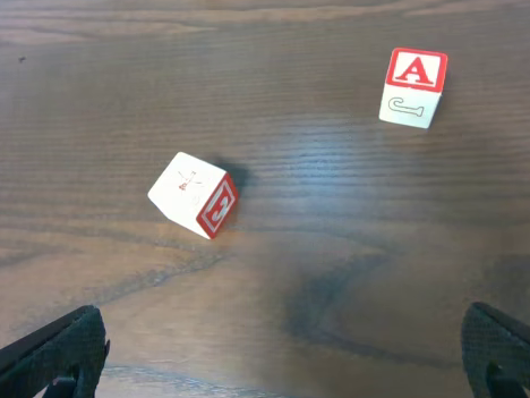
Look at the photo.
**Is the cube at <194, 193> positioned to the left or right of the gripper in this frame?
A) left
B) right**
A)

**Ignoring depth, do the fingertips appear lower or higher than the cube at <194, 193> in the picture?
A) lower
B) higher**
A)

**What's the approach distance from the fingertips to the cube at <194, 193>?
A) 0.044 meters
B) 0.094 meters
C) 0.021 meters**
B)

